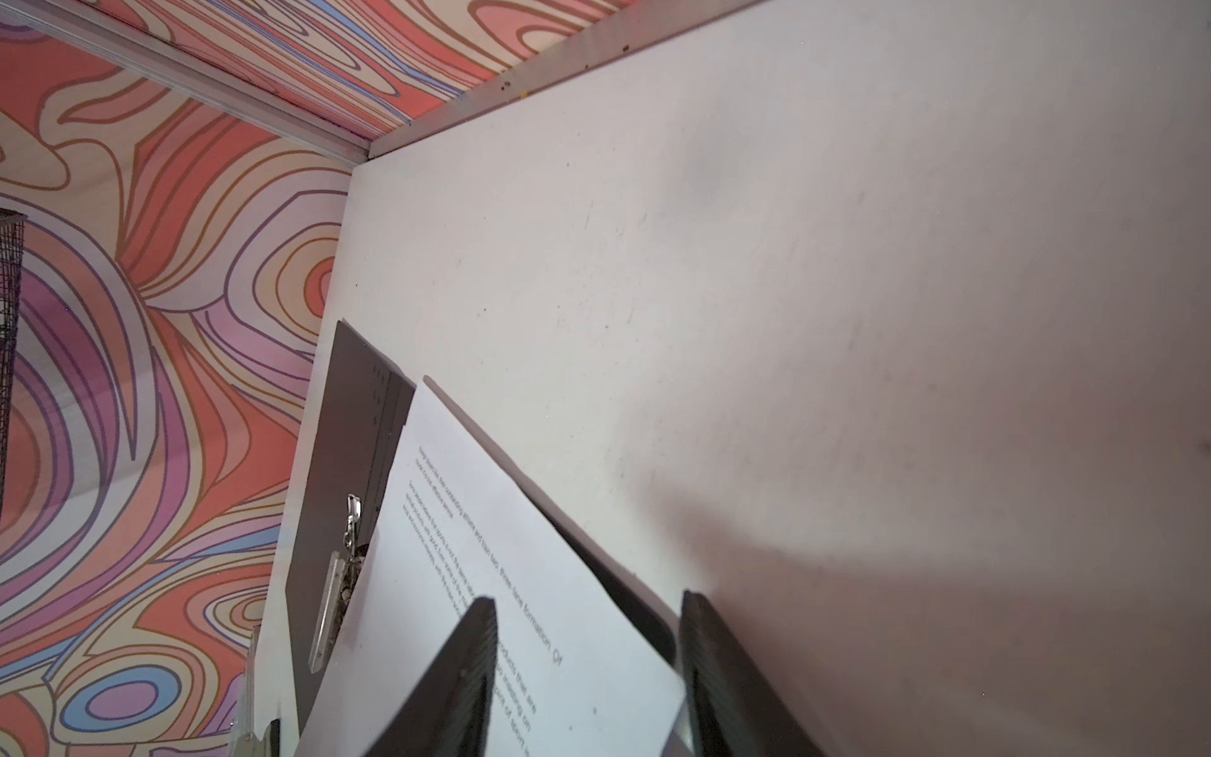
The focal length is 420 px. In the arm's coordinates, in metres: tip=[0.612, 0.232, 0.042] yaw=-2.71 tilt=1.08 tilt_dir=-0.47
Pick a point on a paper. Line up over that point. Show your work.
Paper: at (586, 695)
Where the gripper would land: (643, 605)
Offset right in the image ≈ -0.022 m
Offset up in the image ≈ -0.025 m
Image right, in the arm's axes = (cos(yaw), sin(yaw)) = (cos(-2.71), sin(-2.71)) = (-0.908, -0.418)
Image up, in the arm's axes = (-sin(yaw), cos(yaw)) = (0.418, -0.908)
Move = offset right × image right + offset up × image up = -0.022 × (-0.908, -0.418) + (-0.025) × (0.418, -0.908) = (0.010, 0.032) m
Goal = tip + move = (0.612, 0.232) + (0.010, 0.032) = (0.622, 0.264) m
Length of the move = √(0.010² + 0.032²) = 0.034 m
Already lined up (within 0.02 m)? 0.034 ≥ 0.02, so no
